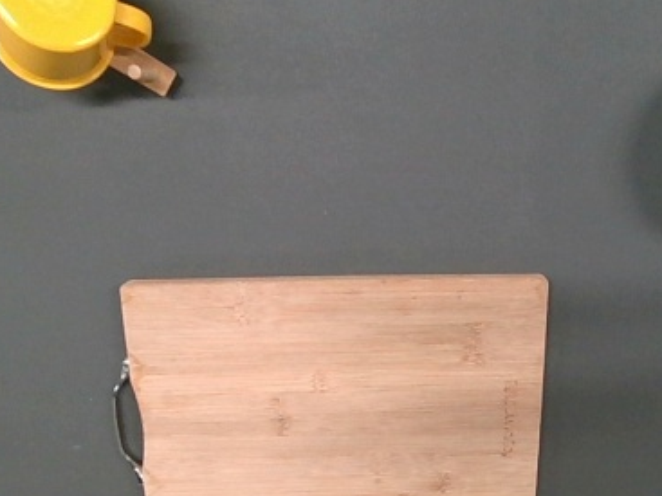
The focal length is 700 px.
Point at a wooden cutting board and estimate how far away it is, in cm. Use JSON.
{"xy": [327, 413], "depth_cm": 57.0}
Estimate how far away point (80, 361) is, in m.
0.561
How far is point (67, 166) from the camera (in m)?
0.518
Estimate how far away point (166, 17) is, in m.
0.493
